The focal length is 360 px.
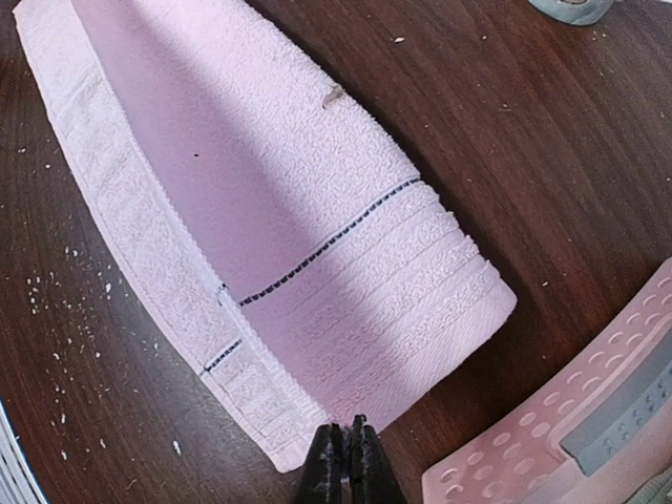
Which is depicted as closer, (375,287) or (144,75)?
(375,287)

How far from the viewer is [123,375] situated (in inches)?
7.06

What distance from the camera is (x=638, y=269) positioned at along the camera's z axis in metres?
0.15

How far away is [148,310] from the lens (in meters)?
0.18

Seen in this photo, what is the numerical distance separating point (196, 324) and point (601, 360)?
0.20 m

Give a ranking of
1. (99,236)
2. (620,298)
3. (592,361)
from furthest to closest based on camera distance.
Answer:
(99,236)
(620,298)
(592,361)

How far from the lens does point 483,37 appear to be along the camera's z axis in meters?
0.18

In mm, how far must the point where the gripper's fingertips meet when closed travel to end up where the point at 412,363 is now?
65

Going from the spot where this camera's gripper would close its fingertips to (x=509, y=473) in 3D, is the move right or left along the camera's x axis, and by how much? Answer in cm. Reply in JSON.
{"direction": "right", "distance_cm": 6.3}

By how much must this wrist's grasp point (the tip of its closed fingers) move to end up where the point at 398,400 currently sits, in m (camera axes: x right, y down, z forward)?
(0.023, 0.011, 0.053)

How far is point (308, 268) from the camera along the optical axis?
165mm

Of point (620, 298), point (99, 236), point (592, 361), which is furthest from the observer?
point (99, 236)

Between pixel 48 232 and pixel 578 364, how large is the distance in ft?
1.11

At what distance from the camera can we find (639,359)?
0.09 metres

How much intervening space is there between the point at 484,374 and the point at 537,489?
0.250 feet

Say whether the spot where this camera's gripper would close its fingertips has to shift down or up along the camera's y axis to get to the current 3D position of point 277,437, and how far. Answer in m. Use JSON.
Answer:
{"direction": "down", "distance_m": 0.043}

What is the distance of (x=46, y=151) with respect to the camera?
206mm

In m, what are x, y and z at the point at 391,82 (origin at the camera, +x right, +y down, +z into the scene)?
(0.028, -0.093, 0.181)

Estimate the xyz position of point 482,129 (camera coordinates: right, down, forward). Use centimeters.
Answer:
(7.6, -6.4, 17.3)

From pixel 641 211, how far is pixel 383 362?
0.573 feet

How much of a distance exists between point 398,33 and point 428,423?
21.8 cm

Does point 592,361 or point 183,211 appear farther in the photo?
point 183,211

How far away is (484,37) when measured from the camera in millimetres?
179

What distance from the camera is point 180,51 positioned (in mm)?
192

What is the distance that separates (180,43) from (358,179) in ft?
0.51

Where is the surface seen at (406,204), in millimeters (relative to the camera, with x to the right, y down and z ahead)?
(30, -21, 162)

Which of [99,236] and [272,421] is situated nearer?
[272,421]
